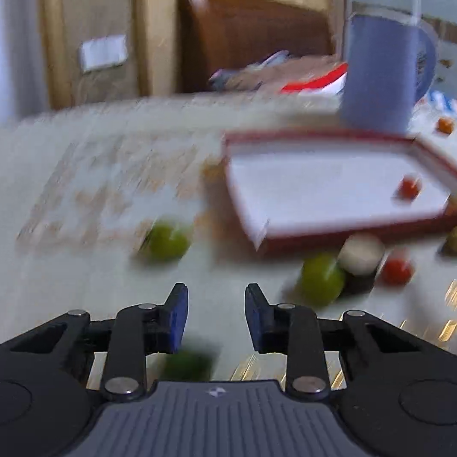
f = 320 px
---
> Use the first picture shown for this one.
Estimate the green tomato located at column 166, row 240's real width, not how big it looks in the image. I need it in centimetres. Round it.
3 cm
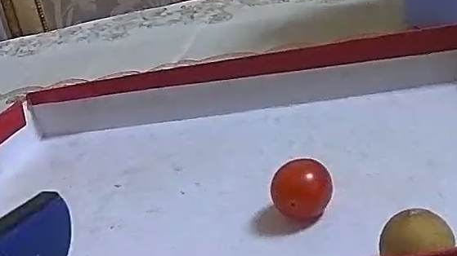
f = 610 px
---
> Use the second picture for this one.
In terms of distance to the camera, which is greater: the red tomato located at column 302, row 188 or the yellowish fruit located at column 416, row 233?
The red tomato
